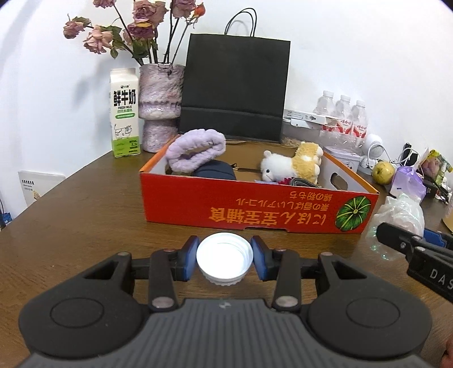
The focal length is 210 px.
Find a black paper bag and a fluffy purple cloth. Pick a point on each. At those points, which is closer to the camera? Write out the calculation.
Black paper bag: pixel (235, 77), depth ≈ 46.0 cm
Fluffy purple cloth: pixel (184, 156), depth ≈ 33.1 cm
Compare the depths: 33.1 < 46.0
Closer: fluffy purple cloth
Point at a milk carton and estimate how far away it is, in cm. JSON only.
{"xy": [123, 79], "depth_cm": 42.7}
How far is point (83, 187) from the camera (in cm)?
33.6
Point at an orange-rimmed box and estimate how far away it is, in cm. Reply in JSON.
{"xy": [177, 199], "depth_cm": 24.8}
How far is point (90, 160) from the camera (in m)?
0.683
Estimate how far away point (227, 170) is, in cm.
35.2
